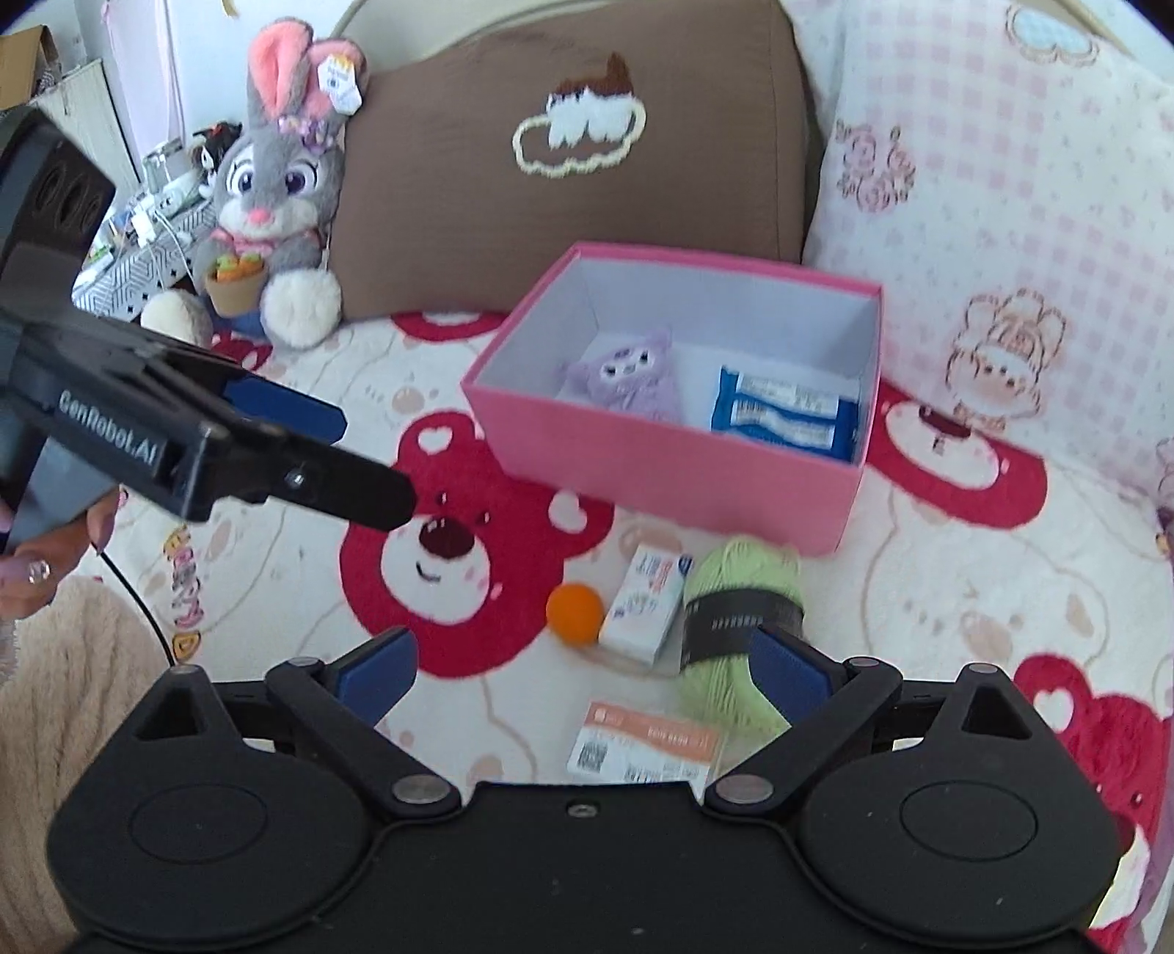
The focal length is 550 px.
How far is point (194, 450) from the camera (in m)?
0.09
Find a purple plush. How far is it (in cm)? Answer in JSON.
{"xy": [624, 375], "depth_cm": 46.4}
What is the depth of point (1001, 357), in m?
0.34
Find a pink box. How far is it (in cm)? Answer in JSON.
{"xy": [661, 470], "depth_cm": 36.7}
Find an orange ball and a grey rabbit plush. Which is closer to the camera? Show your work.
Orange ball: at (577, 613), depth: about 35.9 cm
Grey rabbit plush: at (276, 191), depth: about 55.4 cm
Depths: 35.9 < 55.4
Closer: orange ball
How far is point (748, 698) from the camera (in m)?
0.27
